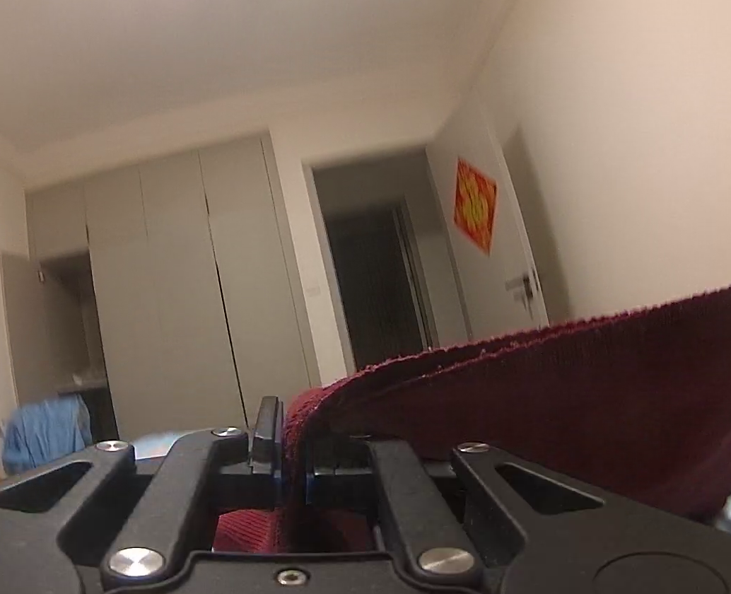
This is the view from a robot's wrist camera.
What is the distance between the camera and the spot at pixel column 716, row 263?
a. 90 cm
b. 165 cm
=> b
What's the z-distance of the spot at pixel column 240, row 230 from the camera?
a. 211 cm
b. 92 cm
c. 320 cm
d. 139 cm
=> c
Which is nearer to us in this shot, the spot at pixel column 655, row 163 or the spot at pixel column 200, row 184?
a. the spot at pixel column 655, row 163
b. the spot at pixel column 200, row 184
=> a
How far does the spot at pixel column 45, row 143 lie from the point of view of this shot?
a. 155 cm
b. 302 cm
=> b
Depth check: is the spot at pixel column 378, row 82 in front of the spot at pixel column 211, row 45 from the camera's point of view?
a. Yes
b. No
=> b
